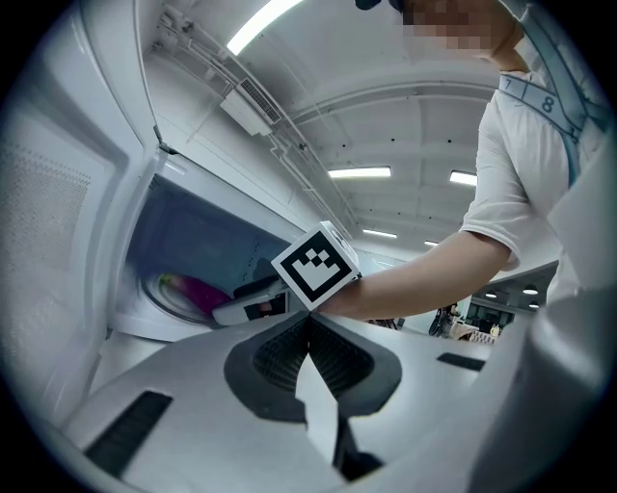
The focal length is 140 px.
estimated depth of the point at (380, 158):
2.9m
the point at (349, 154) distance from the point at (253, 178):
2.3m
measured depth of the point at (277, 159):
3.3m
